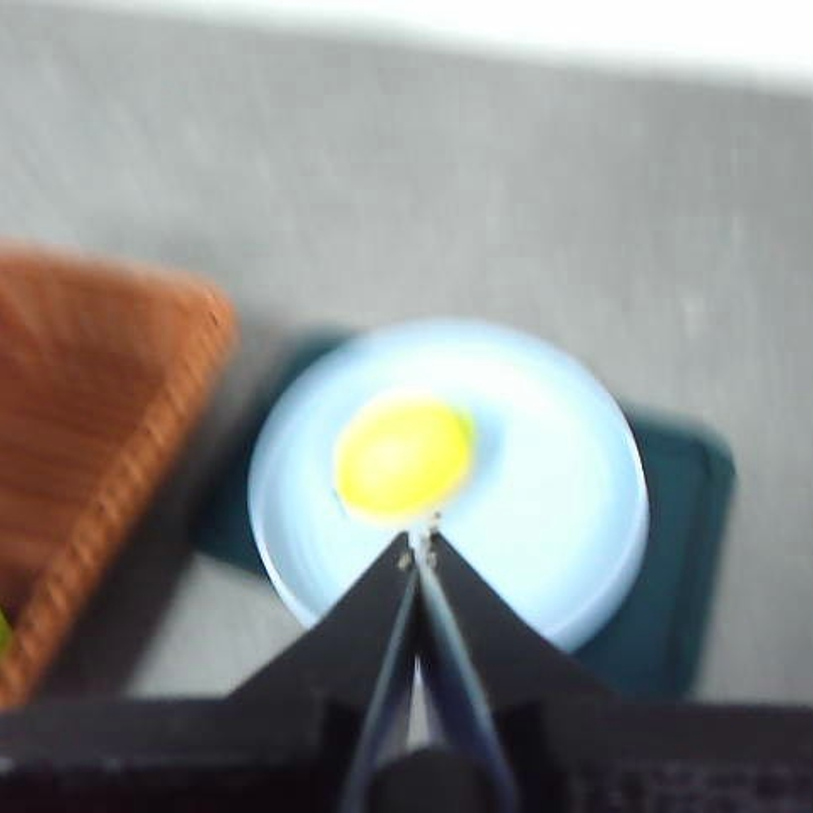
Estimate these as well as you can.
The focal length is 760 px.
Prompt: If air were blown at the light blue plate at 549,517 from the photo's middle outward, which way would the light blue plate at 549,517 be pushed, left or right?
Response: Right

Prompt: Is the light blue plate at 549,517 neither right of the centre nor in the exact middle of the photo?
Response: No

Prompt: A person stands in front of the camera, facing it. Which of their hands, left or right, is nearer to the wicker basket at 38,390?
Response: Right

